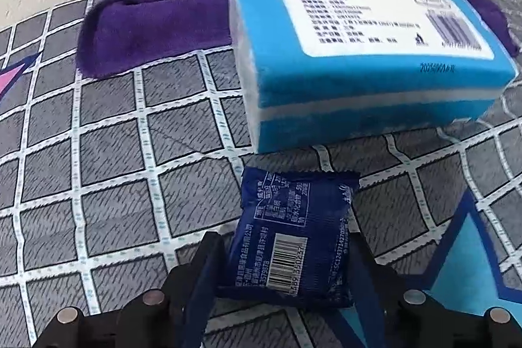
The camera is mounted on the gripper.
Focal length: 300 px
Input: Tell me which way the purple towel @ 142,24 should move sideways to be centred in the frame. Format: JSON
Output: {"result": "right"}
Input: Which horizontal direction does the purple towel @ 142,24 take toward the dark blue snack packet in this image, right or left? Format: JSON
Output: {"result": "right"}
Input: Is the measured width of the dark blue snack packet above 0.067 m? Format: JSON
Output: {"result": false}
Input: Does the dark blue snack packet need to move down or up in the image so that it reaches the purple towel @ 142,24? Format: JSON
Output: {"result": "up"}
